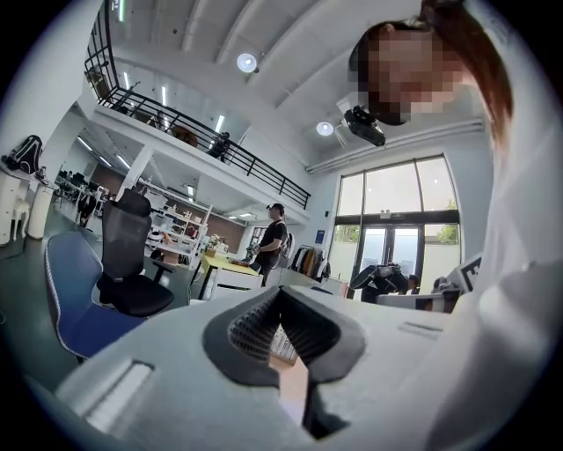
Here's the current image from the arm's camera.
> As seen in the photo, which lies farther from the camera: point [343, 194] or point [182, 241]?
point [343, 194]
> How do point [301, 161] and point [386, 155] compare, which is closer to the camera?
Going with point [386, 155].
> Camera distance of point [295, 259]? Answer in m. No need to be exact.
About 4.1 m from the camera.
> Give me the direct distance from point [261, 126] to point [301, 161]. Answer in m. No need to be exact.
Roughly 2.1 m.
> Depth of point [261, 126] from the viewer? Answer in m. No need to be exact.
Approximately 4.2 m.
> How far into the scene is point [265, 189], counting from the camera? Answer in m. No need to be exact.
Maybe 3.9 m.
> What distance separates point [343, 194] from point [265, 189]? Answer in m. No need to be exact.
Just about 2.8 m.
